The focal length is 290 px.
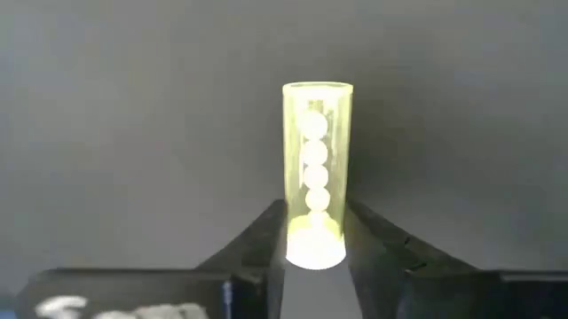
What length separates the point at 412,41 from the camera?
10.2cm

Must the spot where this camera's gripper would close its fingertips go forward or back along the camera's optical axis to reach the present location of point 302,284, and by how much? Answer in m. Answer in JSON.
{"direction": "forward", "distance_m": 0.035}

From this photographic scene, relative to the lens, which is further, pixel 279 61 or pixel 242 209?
pixel 242 209

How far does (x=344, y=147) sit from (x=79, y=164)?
0.156 meters

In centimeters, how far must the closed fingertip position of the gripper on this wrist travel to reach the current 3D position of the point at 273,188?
3.0

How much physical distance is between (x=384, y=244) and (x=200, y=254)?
119 mm

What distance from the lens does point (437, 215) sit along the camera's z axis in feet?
0.381

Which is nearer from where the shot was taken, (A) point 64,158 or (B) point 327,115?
(B) point 327,115

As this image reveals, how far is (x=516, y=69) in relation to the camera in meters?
0.096

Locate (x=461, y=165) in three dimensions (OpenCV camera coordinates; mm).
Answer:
(67, 1, 108)

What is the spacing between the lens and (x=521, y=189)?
105 mm

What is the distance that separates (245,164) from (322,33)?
0.214 feet

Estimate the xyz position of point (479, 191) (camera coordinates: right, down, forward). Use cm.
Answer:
(7.5, 1.2, 10.9)

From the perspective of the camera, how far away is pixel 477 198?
0.362 ft

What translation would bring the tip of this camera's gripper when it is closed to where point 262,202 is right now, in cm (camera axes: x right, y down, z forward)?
(-2.2, 0.1, 2.9)

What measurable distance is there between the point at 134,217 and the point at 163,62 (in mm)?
90

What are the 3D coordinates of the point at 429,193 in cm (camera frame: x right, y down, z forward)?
(5.8, 1.3, 11.5)

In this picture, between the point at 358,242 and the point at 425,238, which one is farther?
the point at 425,238

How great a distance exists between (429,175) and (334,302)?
78 mm

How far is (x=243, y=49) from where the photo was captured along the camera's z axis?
0.393 feet

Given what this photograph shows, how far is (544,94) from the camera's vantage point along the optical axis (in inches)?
3.76

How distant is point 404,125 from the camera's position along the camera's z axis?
0.111 meters

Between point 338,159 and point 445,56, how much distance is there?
0.176 feet

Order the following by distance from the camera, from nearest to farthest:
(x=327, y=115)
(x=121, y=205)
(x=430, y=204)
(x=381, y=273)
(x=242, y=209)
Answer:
(x=381, y=273) → (x=327, y=115) → (x=430, y=204) → (x=242, y=209) → (x=121, y=205)

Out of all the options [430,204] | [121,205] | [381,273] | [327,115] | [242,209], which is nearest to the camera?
[381,273]

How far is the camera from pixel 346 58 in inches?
4.32

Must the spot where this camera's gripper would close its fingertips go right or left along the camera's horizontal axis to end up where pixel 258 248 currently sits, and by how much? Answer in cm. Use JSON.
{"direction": "left", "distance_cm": 1.7}
